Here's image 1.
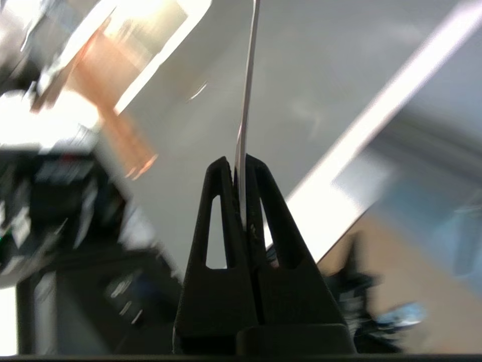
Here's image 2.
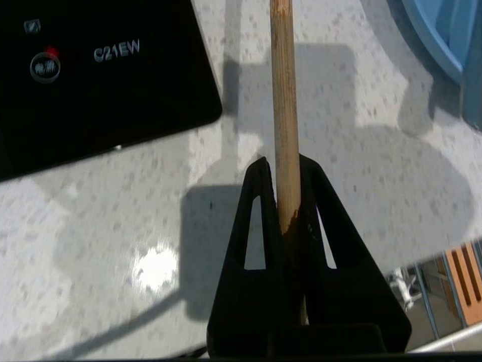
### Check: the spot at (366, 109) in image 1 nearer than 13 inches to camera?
Yes

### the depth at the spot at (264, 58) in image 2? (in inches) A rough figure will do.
7

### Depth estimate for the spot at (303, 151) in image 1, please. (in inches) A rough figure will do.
9

